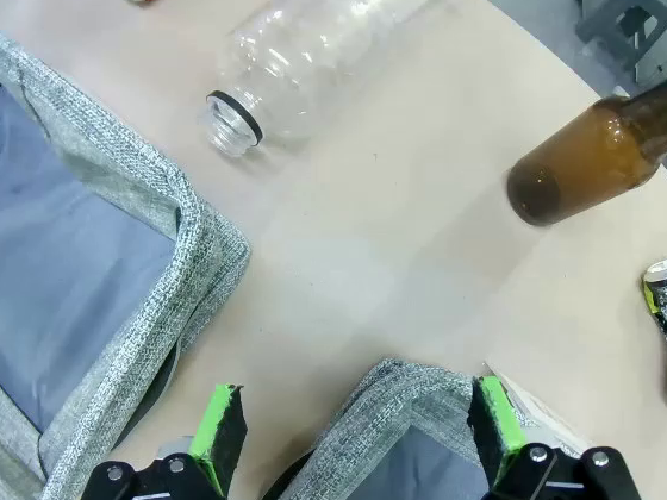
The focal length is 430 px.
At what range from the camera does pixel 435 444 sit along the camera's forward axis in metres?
0.250

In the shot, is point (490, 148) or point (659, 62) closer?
point (490, 148)

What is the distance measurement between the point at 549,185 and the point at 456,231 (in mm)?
71

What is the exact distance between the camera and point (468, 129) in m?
0.300

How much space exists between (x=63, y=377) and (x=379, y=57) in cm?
31.5

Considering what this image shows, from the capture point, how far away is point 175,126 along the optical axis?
0.908ft

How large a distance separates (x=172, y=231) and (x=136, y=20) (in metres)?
0.190

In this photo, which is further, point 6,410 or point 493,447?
point 6,410

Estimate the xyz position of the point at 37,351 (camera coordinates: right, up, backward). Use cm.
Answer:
(-19.7, -6.5, -23.4)

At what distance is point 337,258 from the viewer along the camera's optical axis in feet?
0.893

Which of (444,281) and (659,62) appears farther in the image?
(659,62)

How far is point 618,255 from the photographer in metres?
0.299

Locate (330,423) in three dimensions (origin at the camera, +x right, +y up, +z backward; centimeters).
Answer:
(-0.2, -10.7, -25.3)

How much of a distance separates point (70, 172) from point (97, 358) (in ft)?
0.416

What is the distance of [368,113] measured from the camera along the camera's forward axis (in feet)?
0.962

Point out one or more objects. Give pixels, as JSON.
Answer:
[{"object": "clear bottle", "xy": [315, 56]}]

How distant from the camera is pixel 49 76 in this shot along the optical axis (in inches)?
6.36

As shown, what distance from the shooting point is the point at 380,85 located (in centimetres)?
29.9
